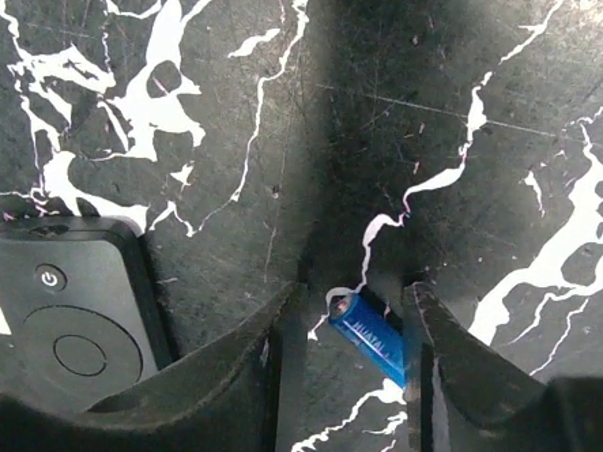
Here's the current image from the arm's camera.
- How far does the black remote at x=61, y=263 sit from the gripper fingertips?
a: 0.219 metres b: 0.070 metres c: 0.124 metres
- b
